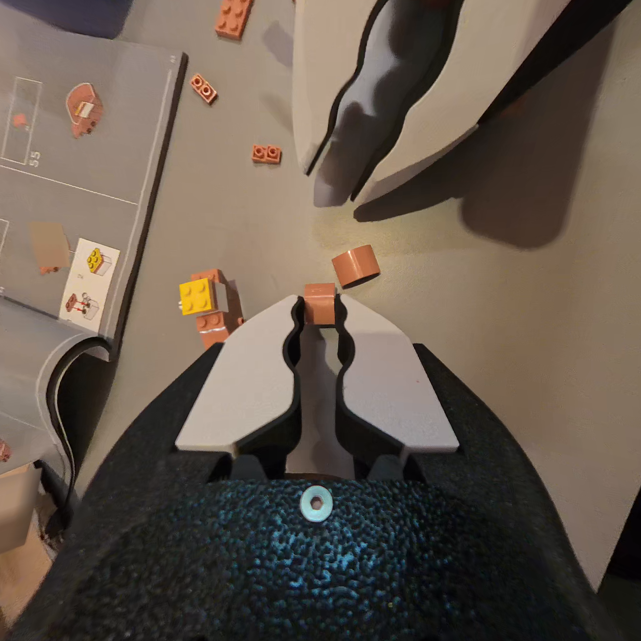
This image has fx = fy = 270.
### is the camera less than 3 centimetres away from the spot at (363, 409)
No

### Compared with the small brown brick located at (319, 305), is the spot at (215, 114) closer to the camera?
No

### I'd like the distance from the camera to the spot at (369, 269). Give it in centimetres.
14.0 centimetres

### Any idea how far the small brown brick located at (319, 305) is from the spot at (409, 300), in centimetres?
4.9 centimetres

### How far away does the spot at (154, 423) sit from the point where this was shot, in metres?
0.067 metres

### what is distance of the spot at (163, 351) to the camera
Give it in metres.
0.172 metres

